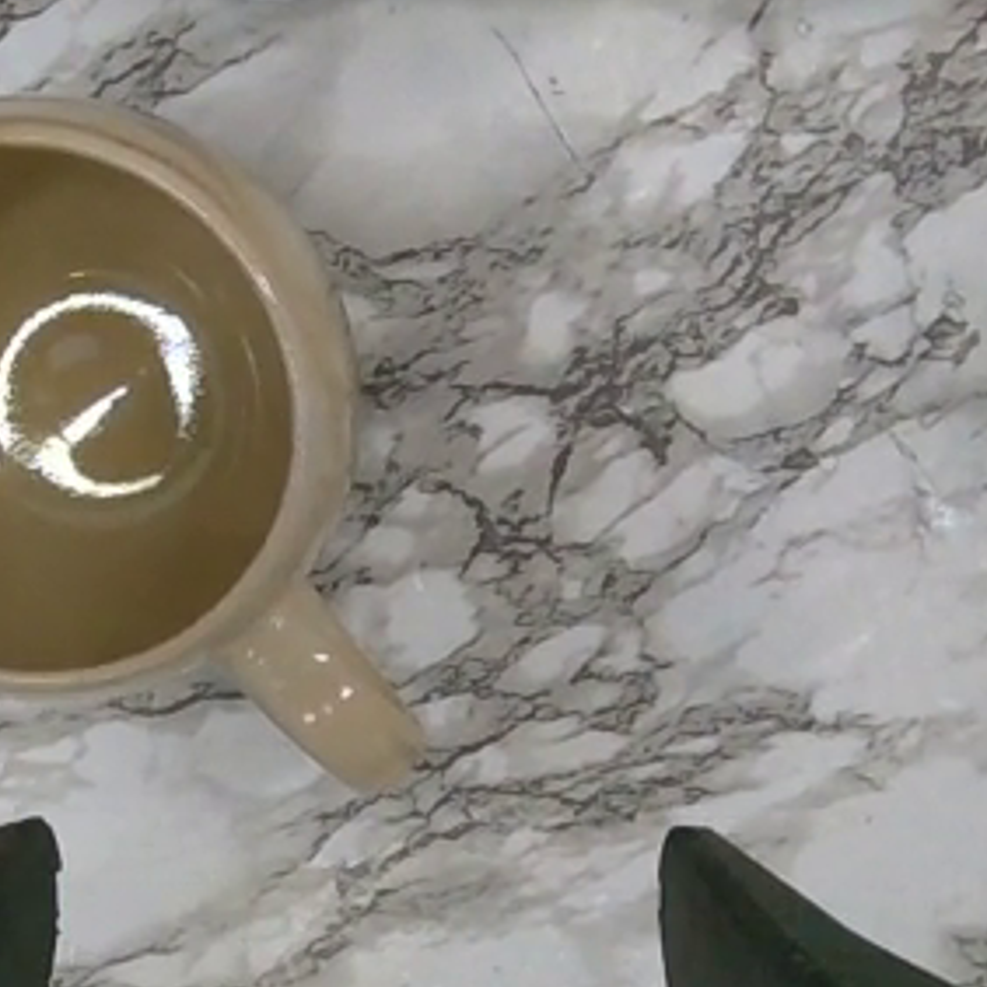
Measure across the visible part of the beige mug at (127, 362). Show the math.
Real span ≈ 8.9 cm
Edge pixels: (40, 696), (186, 137)
Span in the image = √((186 − 40)² + (696 − 137)²) = 578 px
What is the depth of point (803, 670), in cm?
31.7
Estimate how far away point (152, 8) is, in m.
0.274
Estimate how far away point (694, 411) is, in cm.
30.2
